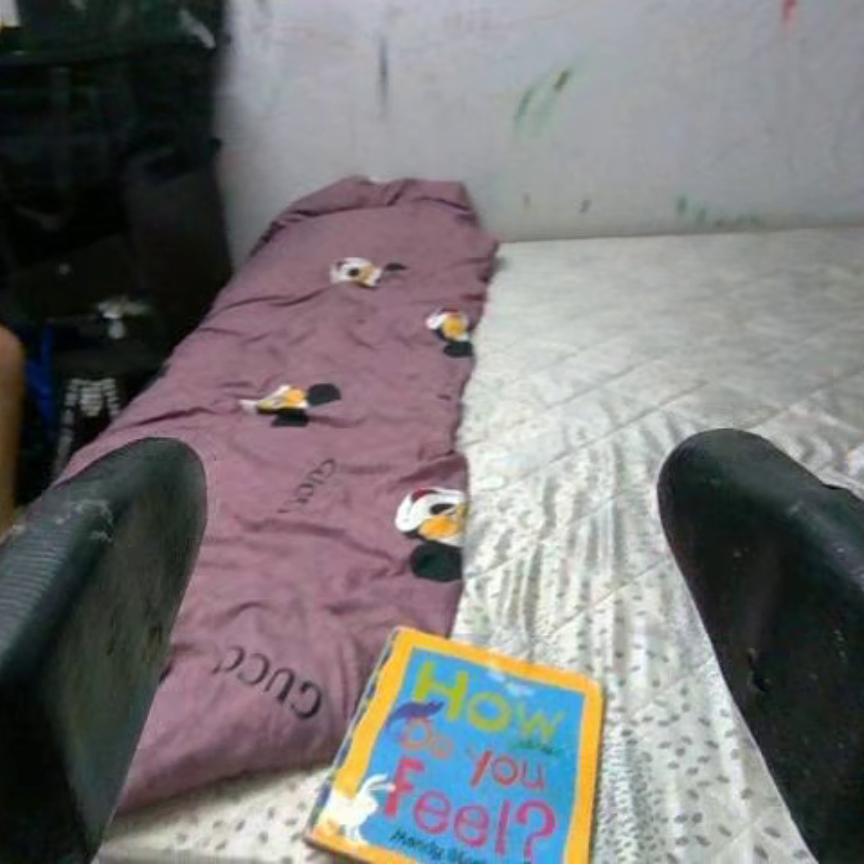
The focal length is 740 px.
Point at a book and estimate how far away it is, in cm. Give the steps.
Position in the image: (468, 755)
Endpoints: (347, 734), (592, 800)
Apparent size = √((592 - 347)² + (800 - 734)²) = 254 px
True size ≈ 16.3 cm
Depth = focal length · true size / apparent size = 740 · 16.3 / 254 = 47.5 cm
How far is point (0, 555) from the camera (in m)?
0.066
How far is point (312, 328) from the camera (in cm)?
113.6
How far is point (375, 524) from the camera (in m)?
0.706
